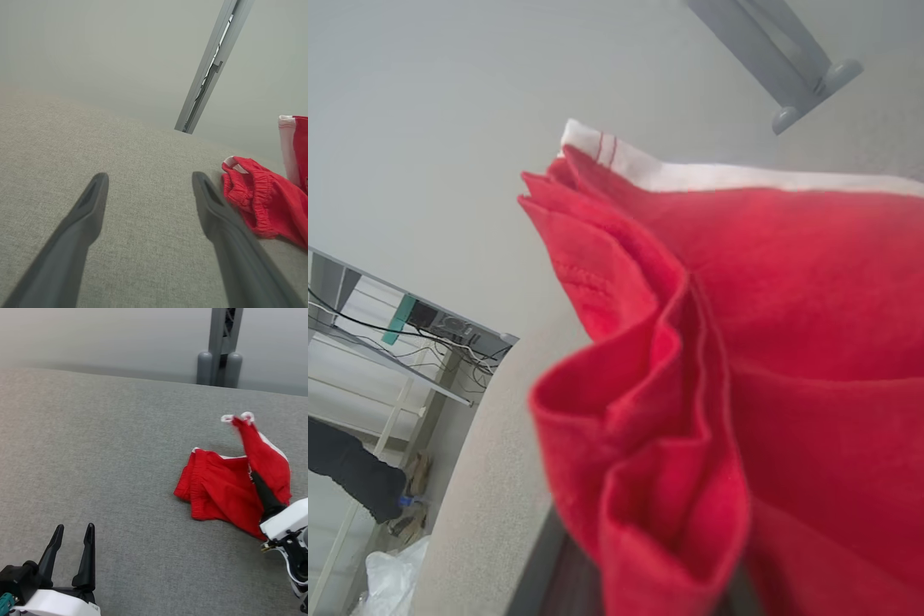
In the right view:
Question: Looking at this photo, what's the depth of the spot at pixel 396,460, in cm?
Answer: 229.6 cm

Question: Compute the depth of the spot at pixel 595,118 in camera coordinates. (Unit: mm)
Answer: 626 mm

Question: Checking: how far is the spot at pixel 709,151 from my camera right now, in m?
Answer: 0.624 m

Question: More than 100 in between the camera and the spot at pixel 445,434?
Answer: no

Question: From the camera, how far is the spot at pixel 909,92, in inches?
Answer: 7.8 in

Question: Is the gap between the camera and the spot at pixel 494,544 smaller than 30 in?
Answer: yes

